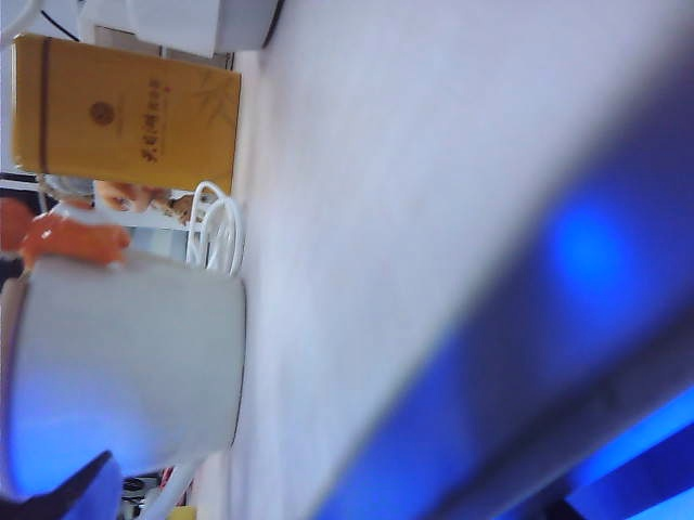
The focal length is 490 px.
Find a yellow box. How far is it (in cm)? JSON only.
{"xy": [104, 114], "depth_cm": 30.9}
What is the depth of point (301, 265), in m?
0.107
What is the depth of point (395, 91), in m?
0.064
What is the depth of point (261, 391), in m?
0.144
